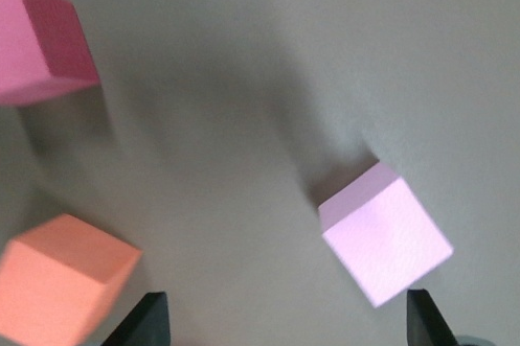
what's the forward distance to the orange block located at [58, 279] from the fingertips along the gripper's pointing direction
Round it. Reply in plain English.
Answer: About 8 cm, forward only.
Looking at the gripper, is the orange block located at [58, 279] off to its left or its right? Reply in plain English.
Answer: Pretty sure it's left.
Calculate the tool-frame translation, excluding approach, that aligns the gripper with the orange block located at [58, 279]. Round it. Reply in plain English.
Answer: It's 14 cm to the left and 3 cm down.
